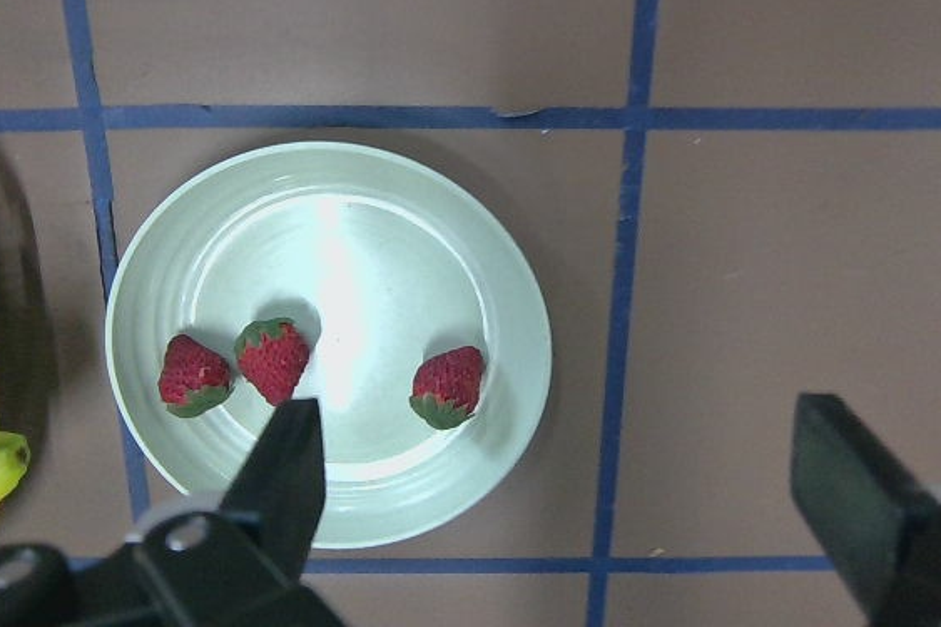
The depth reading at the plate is three hundred fifty millimetres.
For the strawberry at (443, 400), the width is twenty-nine millimetres.
